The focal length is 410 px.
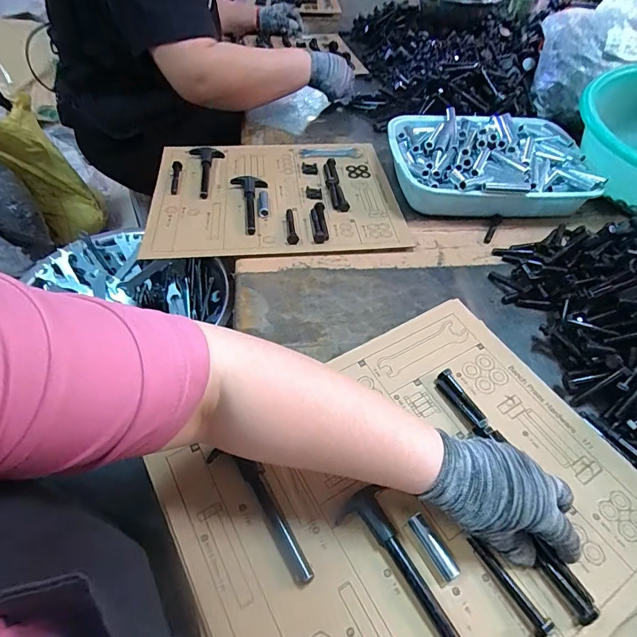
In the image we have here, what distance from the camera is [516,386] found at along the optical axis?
1.412 feet

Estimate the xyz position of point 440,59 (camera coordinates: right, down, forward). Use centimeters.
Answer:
(26.9, -56.9, 89.5)

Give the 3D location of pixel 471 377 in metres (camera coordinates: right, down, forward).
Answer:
(0.164, 0.063, 0.435)

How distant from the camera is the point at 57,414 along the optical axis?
18.0 cm

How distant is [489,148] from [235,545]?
2.106ft

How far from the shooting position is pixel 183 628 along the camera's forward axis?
33.0cm

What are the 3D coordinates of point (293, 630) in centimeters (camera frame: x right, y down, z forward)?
(-1.8, 22.2, 29.0)

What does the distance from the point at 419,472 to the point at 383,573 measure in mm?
99

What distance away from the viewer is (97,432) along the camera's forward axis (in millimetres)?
195

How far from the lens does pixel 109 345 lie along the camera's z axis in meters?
0.203

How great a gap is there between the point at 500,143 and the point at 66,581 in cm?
72.5

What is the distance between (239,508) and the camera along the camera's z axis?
1.111ft

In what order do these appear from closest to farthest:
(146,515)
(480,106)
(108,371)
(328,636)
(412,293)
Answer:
(108,371)
(328,636)
(146,515)
(412,293)
(480,106)

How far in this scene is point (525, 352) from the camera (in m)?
0.480

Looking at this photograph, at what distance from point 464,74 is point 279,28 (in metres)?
0.640

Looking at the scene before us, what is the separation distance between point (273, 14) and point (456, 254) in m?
1.000

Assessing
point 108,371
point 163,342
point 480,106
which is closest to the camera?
point 108,371

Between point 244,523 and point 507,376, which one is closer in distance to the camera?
point 244,523

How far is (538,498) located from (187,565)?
265 mm

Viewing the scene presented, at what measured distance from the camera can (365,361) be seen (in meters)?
0.435

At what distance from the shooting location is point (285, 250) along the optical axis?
566mm

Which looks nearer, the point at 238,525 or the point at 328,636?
the point at 328,636

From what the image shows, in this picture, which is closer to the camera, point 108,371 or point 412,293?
point 108,371
